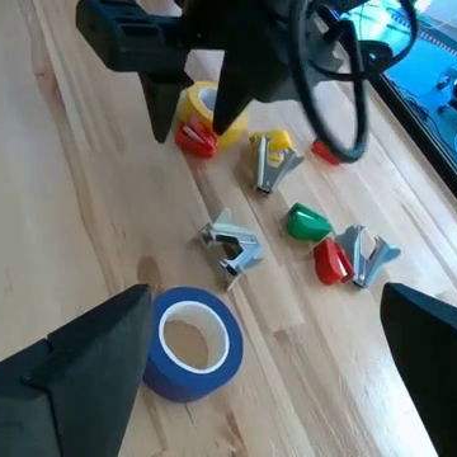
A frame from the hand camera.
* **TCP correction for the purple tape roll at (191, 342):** 4 centimeters left, then 10 centimeters down
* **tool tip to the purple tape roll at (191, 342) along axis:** 12 centimeters
